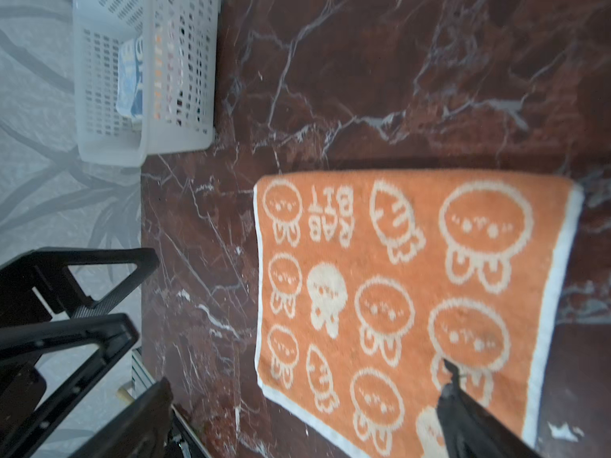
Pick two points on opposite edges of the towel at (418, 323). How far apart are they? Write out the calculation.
Actual span ≈ 26.9 cm
Endpoints: (258, 325), (553, 323)
Apparent span = √((553 - 258)² + (325 - 323)²) = 295 px
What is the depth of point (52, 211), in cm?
54.7
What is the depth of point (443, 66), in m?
0.19
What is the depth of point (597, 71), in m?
0.14
